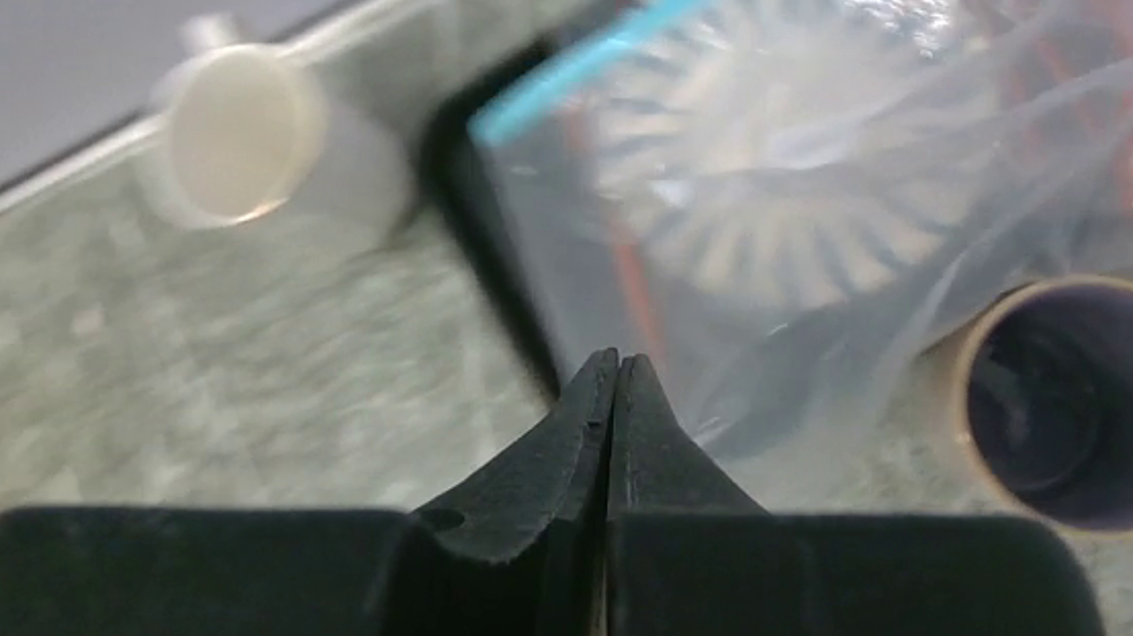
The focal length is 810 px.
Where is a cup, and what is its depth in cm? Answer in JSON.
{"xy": [1089, 391], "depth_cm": 35.8}
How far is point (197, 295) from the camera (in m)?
0.467
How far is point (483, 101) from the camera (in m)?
0.436
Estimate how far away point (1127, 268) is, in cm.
37.6
